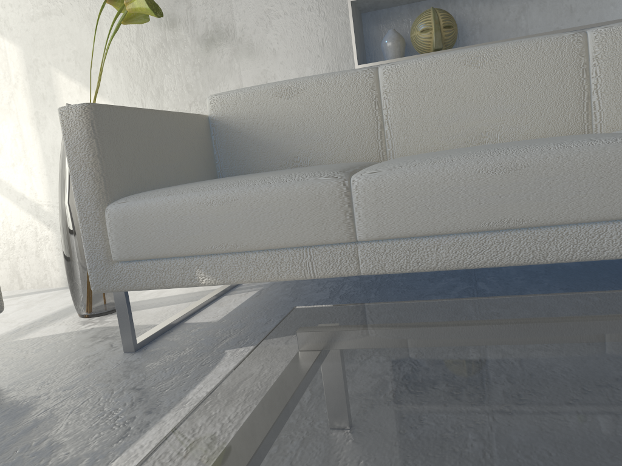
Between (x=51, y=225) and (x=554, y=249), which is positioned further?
(x=51, y=225)

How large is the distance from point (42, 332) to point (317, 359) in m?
1.30

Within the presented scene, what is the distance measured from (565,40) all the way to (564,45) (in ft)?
0.05

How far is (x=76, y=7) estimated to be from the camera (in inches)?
81.9

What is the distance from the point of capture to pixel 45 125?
7.23 feet

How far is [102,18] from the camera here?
2.06 m

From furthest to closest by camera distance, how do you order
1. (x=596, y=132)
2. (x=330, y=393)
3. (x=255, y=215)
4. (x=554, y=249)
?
(x=596, y=132)
(x=255, y=215)
(x=554, y=249)
(x=330, y=393)

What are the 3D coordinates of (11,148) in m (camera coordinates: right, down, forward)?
(-1.26, -0.36, 2.27)

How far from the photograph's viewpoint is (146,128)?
1405 mm

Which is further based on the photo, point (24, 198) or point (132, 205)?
point (24, 198)

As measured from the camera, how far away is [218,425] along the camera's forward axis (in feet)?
1.47

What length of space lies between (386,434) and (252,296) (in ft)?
4.33

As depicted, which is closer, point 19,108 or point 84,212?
point 84,212

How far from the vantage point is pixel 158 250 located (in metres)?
1.19

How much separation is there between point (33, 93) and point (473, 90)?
1734mm

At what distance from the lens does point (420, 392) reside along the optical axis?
46 centimetres

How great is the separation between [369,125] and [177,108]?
0.81 meters

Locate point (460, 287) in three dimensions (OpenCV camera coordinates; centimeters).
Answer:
(41, 15, 149)

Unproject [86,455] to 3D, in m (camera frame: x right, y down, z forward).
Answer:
(-0.34, 0.34, 0.82)

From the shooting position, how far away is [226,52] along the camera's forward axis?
6.41 feet

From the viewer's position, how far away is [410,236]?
3.43 feet

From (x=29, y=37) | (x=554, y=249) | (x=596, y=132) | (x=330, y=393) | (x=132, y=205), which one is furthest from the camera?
(x=29, y=37)

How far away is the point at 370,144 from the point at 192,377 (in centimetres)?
89
